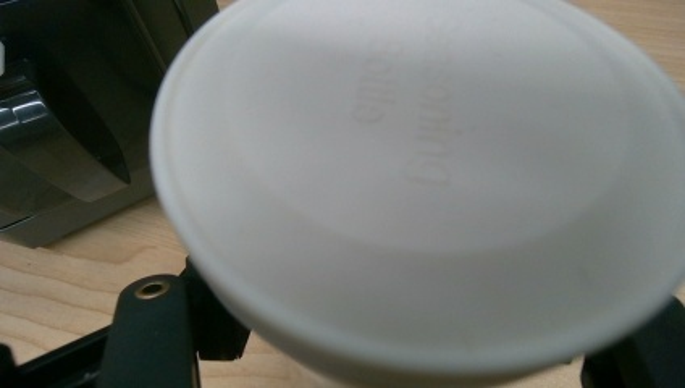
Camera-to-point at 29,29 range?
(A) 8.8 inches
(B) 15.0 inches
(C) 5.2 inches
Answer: C
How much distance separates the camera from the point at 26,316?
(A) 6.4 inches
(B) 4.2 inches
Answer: A
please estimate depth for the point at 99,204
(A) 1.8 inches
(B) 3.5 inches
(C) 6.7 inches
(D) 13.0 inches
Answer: C
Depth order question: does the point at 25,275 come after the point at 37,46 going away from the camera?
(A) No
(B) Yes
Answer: B
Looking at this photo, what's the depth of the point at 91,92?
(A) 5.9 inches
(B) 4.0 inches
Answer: A
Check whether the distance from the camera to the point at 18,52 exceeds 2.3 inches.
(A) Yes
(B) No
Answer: A
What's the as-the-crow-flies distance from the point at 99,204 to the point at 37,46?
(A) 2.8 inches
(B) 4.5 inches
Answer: A
